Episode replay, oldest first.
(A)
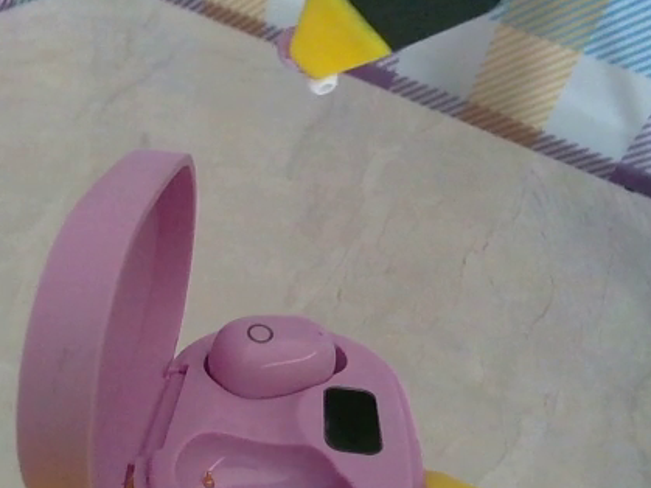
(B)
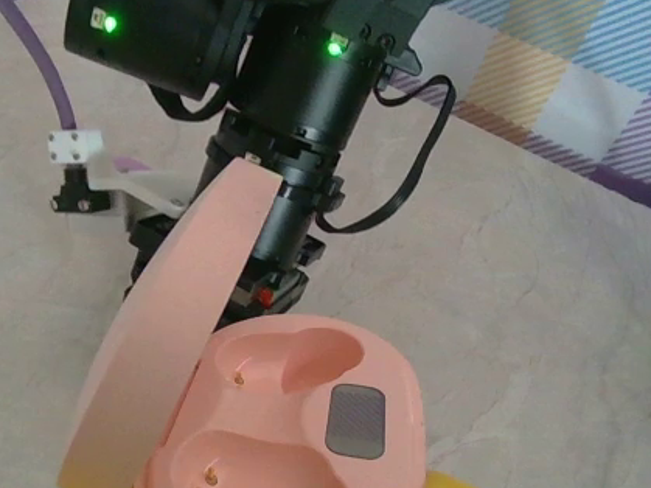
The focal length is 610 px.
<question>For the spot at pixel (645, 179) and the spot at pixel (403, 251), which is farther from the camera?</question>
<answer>spot at pixel (645, 179)</answer>
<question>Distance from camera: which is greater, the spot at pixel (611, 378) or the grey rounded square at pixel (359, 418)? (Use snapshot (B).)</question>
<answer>spot at pixel (611, 378)</answer>
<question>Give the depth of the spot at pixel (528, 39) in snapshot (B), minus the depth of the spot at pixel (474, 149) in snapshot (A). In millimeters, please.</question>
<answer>108</answer>
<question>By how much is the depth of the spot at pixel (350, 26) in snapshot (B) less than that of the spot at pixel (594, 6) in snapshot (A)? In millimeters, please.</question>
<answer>386</answer>
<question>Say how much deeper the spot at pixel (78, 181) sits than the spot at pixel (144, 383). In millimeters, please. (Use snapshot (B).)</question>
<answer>224</answer>
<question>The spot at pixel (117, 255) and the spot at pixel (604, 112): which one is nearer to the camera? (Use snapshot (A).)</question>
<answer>spot at pixel (117, 255)</answer>
